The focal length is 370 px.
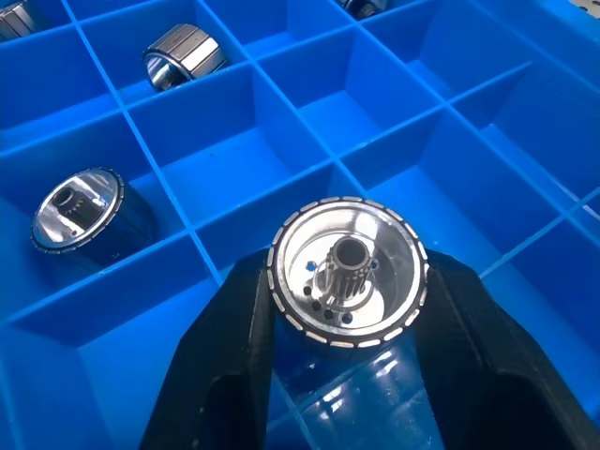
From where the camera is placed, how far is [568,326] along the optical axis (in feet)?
0.41

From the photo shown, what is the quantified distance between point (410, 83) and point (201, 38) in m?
0.09

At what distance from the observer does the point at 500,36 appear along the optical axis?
0.15 metres

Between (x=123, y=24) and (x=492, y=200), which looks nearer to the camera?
(x=492, y=200)

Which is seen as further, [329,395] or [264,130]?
[264,130]

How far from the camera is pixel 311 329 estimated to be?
0.08m

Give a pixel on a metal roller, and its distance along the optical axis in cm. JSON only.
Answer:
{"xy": [349, 283], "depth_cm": 8.6}

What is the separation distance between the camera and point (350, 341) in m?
0.08

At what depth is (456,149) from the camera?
0.14m

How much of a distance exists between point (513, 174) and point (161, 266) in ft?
0.39

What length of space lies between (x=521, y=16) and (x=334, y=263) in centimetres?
13.8

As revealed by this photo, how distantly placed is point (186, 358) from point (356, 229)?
0.05 m

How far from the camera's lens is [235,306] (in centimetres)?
7.6

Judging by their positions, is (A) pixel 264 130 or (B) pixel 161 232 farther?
(A) pixel 264 130

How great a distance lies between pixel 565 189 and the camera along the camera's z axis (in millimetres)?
155

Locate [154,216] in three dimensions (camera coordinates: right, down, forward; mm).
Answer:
(-56, -5, 139)

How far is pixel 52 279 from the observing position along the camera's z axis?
122 mm

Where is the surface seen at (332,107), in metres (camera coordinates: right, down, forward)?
(0.014, -0.058, 0.175)
